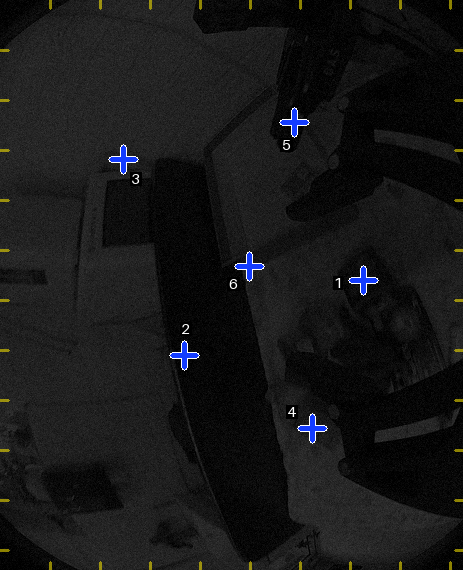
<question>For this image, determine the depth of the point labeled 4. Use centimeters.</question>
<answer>22.0 centimetres</answer>
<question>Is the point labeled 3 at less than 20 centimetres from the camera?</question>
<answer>No</answer>
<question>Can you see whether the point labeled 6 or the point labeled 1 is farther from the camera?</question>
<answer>The point labeled 6</answer>
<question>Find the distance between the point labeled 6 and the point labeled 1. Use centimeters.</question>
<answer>20.4 centimetres</answer>
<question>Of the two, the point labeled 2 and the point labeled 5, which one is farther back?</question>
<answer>The point labeled 2</answer>
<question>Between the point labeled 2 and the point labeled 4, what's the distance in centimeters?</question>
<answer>19.3 centimetres</answer>
